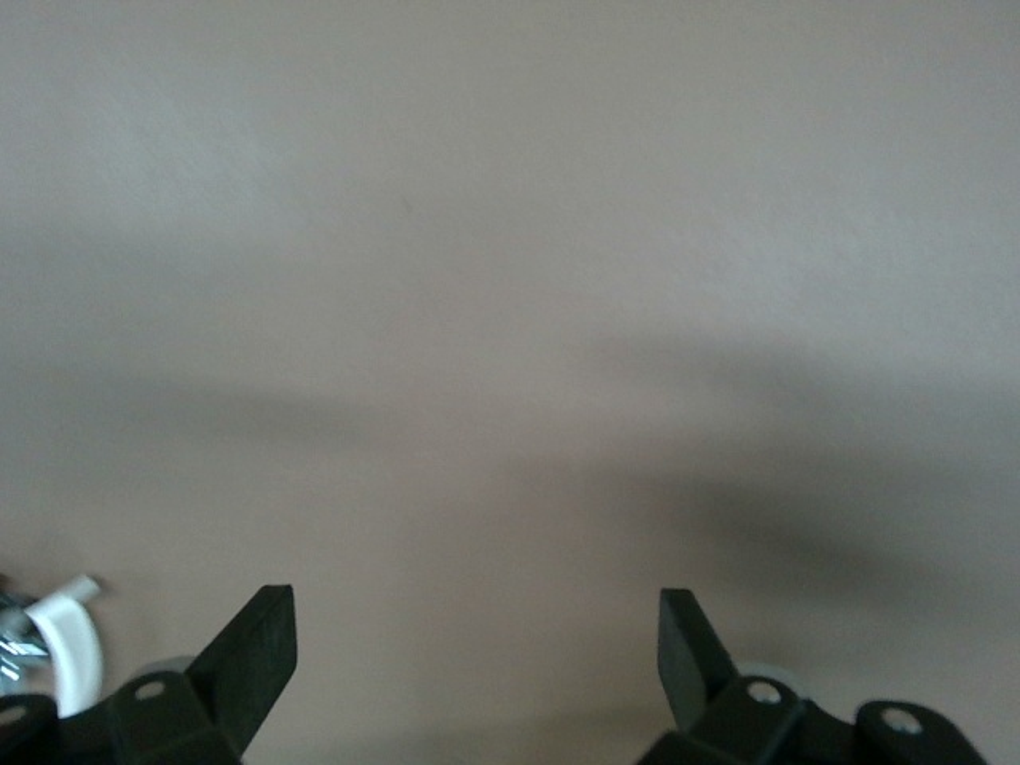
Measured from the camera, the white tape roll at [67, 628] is 15 inches away.
